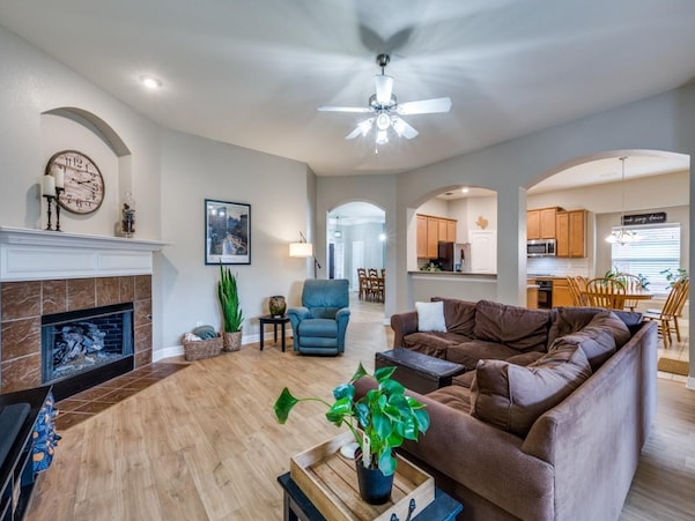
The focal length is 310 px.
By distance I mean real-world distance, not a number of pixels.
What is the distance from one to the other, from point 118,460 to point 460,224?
7754 mm

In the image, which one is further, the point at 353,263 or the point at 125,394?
the point at 353,263

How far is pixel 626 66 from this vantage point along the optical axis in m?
2.78

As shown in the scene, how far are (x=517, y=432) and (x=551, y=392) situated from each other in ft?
0.74

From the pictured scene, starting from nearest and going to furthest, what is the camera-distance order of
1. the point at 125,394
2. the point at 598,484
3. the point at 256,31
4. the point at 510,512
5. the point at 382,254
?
the point at 510,512
the point at 598,484
the point at 256,31
the point at 125,394
the point at 382,254

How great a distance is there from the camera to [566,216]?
6801 millimetres

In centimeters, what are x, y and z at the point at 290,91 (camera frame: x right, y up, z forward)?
(-57, 170, 319)

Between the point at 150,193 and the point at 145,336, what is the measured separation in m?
1.76

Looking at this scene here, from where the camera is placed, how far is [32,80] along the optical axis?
265 centimetres

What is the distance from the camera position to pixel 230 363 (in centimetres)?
386

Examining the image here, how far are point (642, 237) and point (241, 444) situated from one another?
7.94 metres

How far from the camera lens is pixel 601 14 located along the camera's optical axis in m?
2.18

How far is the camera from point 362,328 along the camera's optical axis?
5863 mm

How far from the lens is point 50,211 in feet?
8.83

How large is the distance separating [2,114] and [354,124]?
314 cm

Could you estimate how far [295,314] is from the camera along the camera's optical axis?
4.22m

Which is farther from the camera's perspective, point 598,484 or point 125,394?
point 125,394

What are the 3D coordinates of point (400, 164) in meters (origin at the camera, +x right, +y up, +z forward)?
(0.95, 1.70, 5.56)

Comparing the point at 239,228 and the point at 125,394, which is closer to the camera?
the point at 125,394

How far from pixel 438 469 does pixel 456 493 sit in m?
0.10

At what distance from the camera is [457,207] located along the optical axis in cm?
804

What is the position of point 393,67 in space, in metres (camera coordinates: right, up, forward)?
(0.41, 1.70, 2.77)

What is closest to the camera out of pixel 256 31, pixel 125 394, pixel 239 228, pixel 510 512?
pixel 510 512
